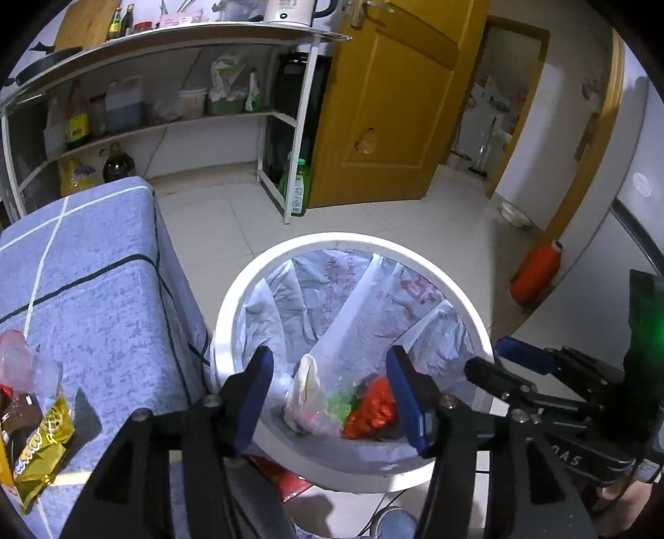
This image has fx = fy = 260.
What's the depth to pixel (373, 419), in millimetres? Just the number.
254
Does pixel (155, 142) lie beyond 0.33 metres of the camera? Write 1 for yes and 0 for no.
1
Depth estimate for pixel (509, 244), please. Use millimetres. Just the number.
1337
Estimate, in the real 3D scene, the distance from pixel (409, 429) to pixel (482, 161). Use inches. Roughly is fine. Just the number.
145
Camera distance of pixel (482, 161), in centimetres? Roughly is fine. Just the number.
266
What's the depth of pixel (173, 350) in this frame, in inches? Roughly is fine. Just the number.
6
